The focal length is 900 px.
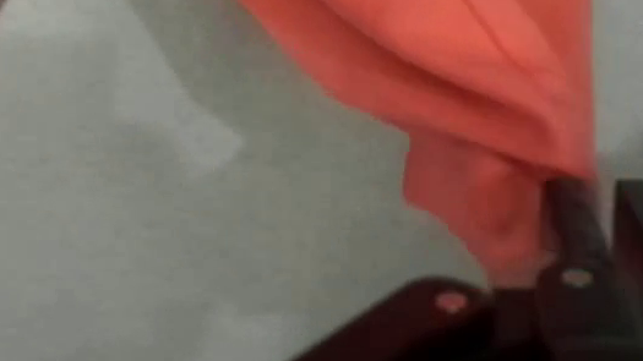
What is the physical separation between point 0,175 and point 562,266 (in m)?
0.22

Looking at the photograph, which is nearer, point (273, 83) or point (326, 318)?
point (273, 83)

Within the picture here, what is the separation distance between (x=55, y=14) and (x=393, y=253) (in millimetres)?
134

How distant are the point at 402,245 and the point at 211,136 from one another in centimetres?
7.5

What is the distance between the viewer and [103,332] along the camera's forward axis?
323 mm

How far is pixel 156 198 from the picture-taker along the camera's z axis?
30.7 centimetres

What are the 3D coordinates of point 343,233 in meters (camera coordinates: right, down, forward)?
(0.008, 0.018, 0.311)

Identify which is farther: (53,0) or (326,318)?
(326,318)

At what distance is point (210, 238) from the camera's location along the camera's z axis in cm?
31.1

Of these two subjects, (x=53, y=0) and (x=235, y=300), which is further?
(x=235, y=300)

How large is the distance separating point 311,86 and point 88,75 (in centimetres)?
6.9

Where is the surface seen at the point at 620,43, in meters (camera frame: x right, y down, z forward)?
(0.099, -0.046, 0.288)

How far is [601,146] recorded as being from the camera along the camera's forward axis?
0.986 ft

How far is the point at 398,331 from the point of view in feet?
0.38

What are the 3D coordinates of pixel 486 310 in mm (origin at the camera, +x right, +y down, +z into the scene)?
(23, 18, 122)

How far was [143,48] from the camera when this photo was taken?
289mm

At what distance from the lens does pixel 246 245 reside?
0.31 meters

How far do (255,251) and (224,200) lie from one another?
0.02 meters

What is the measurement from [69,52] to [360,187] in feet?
0.33

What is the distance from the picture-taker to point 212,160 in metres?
0.30

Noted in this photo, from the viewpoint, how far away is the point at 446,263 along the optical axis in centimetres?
31.4
